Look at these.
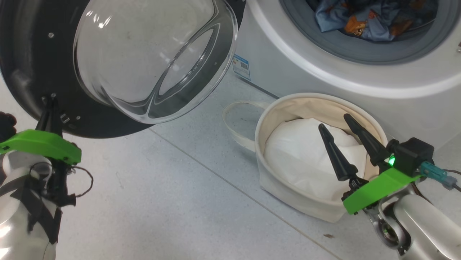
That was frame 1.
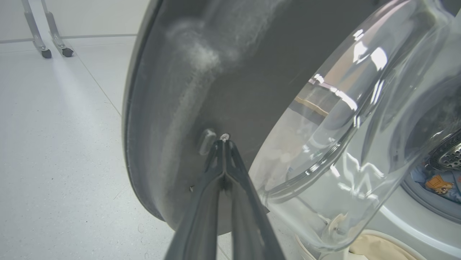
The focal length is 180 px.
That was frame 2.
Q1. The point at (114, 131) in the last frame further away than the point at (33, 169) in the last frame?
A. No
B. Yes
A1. B.

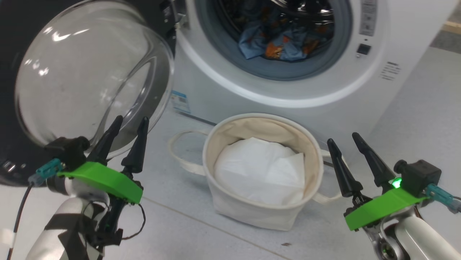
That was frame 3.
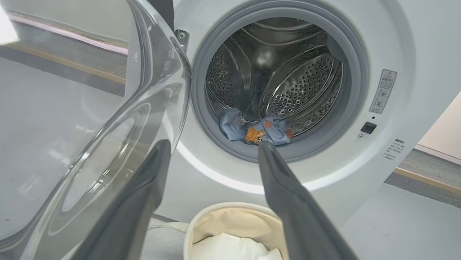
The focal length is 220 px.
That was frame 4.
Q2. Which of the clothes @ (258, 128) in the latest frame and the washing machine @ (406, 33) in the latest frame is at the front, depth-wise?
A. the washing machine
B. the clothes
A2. A.

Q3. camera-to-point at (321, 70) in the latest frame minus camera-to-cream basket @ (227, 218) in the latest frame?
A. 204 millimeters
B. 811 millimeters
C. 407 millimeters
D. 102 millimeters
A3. A.

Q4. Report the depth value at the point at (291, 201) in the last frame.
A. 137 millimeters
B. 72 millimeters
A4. B.

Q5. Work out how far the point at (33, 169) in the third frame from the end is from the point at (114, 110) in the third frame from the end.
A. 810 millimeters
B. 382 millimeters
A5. B.

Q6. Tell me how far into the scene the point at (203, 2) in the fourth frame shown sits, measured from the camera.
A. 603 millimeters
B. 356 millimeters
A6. B.

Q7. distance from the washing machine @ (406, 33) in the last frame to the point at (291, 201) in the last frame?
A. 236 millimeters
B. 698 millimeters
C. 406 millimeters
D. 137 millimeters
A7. C.

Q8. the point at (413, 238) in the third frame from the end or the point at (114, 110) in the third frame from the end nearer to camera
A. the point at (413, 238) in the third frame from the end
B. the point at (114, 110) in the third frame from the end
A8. A.

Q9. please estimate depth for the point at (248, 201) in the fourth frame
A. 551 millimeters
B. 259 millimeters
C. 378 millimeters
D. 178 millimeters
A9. A.

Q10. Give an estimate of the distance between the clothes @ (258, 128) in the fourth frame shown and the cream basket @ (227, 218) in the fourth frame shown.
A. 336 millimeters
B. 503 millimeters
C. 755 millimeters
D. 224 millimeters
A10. D.

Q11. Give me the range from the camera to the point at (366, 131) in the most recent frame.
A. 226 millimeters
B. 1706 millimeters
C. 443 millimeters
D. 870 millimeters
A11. C.

